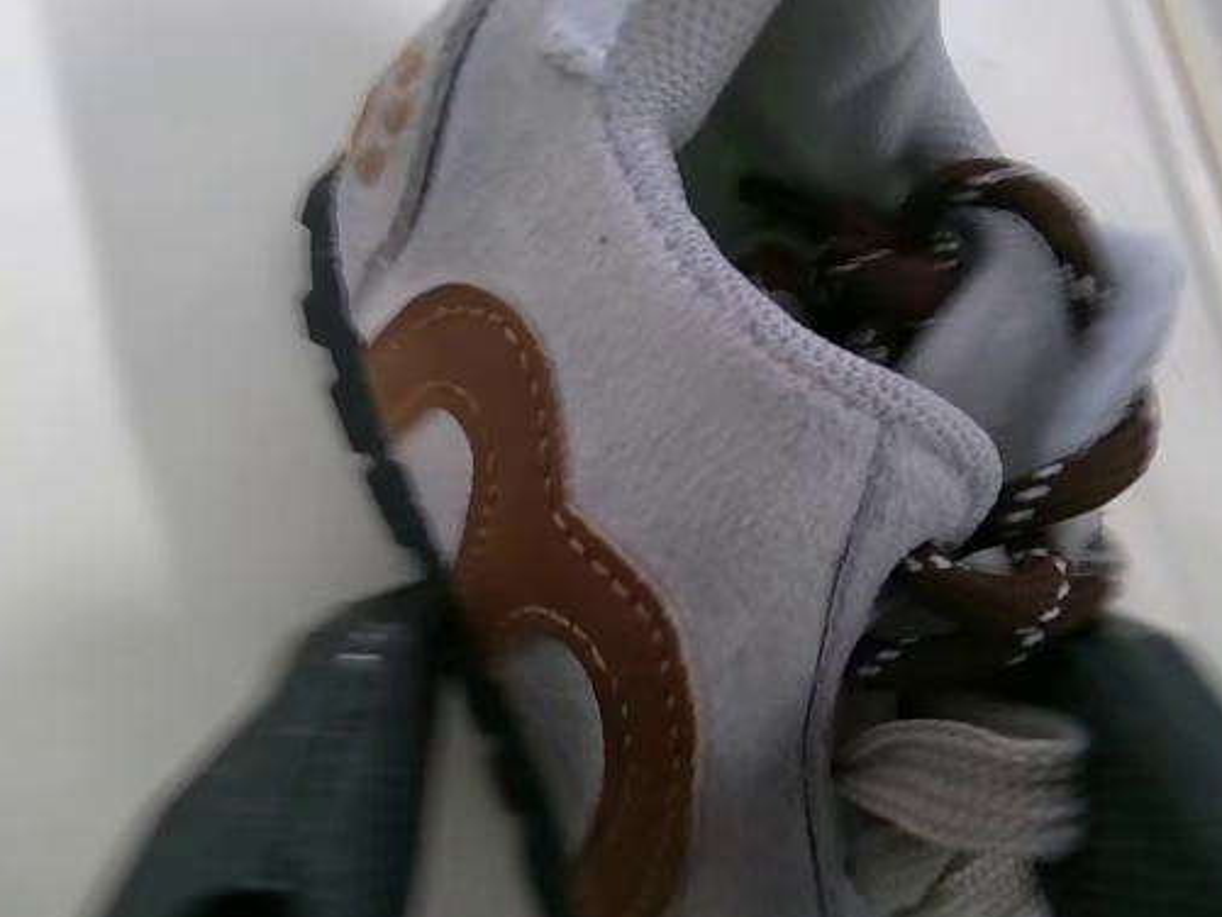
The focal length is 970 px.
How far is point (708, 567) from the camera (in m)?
0.079
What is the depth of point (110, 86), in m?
0.112
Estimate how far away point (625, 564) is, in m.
0.081
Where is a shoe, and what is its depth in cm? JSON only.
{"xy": [745, 384], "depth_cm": 7.6}
